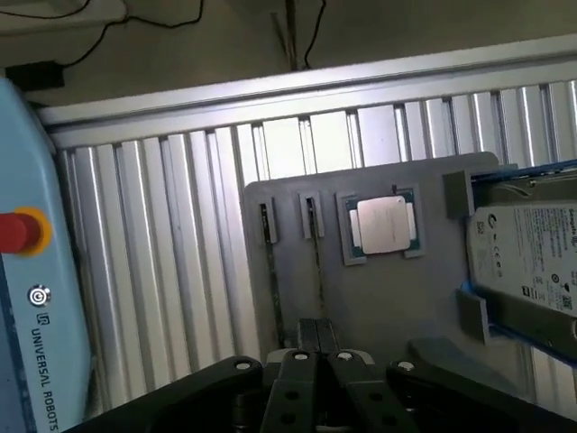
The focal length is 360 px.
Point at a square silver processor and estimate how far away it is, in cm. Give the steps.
Position in the image: (383, 221)
Opposite edges: (379, 197), (388, 251)
Apparent size = sqrt((388 - 379)**2 + (251 - 197)**2) = 55 px
Physical size ~ 4.3 cm
Distance from the camera = focal length * physical size / apparent size = 360 * 4.3 / 55 = 28.1 cm
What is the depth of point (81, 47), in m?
1.200
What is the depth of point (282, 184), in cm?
29.0
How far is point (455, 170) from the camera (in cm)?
28.5
